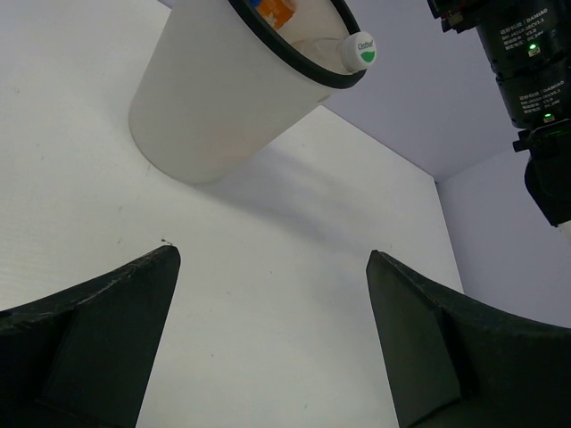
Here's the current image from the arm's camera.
A gripper closing on the white cap at (359, 46) needs an opening of about 3.2 cm.
The camera is separated from the bin at (225, 85) by 31.6 cm.
The image puts the white cap at (359, 46) at a depth of 31.1 cm.
